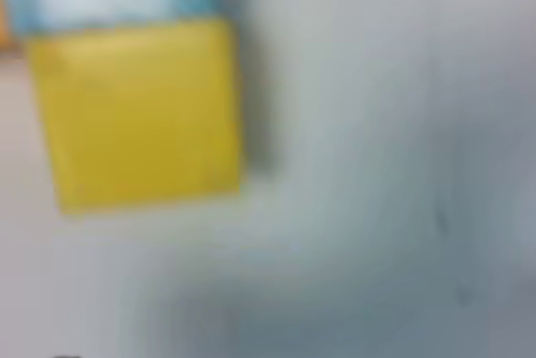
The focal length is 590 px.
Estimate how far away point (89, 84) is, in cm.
12.2
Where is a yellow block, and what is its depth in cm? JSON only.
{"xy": [141, 103], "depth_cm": 12.5}
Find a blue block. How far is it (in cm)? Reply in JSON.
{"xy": [33, 16], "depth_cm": 11.9}
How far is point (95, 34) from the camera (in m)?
0.120
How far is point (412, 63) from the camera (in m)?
0.174
